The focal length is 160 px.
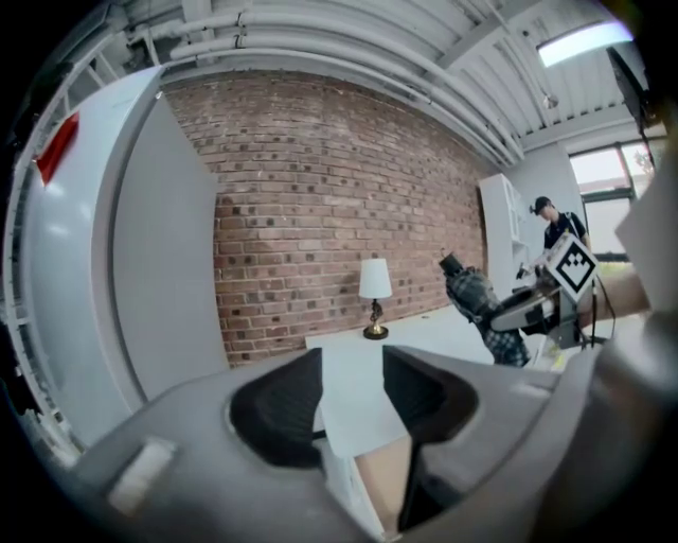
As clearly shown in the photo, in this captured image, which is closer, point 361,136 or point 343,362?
point 343,362

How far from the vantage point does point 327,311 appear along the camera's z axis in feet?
2.572

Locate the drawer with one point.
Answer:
(381,476)

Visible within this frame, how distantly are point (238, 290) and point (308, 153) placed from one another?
0.768 m

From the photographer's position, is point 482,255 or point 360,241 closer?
point 360,241

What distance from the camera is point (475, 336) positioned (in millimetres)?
593

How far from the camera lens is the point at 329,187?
0.781 metres

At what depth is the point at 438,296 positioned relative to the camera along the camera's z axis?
1068mm

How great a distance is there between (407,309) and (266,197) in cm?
100.9

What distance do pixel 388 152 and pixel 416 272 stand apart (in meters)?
0.814

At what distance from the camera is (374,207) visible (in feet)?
2.861

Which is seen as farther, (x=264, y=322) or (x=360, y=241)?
(x=360, y=241)

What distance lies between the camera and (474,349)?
49.9 cm

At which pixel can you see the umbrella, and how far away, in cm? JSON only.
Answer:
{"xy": [483, 302], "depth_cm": 20.9}

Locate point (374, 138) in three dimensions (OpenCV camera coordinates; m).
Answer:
(0.183, -0.835, 0.873)

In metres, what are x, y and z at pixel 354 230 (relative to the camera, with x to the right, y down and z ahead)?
(0.042, -0.189, 0.831)

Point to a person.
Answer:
(556, 225)

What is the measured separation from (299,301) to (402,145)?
1.219 meters

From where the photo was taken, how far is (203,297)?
0.451 metres

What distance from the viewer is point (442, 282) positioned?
108.3 centimetres
